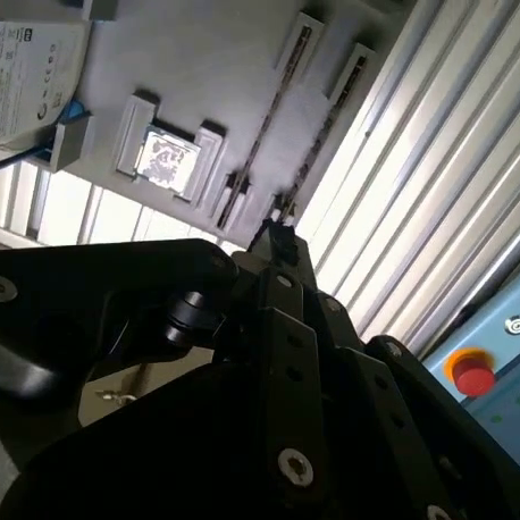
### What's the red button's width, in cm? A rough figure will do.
3 cm.

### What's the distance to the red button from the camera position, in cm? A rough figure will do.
33 cm.

